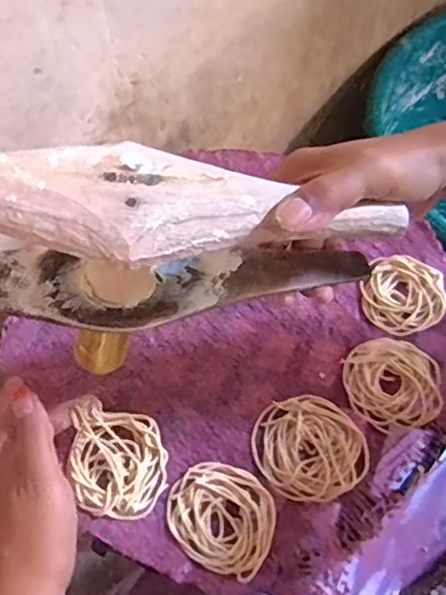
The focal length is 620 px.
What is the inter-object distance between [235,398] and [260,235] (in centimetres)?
19.0

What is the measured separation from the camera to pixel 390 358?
45.7 cm

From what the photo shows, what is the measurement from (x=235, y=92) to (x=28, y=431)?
1.321 ft

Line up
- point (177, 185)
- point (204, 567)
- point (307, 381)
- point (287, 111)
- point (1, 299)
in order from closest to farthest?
point (177, 185)
point (1, 299)
point (204, 567)
point (307, 381)
point (287, 111)

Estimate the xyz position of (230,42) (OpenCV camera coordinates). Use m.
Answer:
(0.007, -0.234, 0.563)

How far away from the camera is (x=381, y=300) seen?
485 millimetres

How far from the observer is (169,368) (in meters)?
0.47

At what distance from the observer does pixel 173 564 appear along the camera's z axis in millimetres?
394

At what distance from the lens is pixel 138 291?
34.2cm

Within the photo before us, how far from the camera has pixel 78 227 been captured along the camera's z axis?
0.27m

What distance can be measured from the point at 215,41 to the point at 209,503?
15.40 inches

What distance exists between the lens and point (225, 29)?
54.9 cm

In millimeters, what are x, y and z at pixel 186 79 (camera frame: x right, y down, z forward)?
(-32, -194, 547)

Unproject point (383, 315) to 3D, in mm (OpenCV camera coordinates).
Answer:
(125, 14, 479)

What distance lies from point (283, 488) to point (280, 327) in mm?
124

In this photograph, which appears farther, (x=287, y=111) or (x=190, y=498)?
(x=287, y=111)

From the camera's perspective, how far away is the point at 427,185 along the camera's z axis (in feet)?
1.08

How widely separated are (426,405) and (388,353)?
0.152ft

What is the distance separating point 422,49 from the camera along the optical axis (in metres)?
0.79

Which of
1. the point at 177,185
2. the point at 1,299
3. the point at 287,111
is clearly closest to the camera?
the point at 177,185

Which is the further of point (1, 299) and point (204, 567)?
point (204, 567)

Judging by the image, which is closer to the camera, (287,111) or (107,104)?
(107,104)

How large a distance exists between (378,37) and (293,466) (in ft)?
1.84
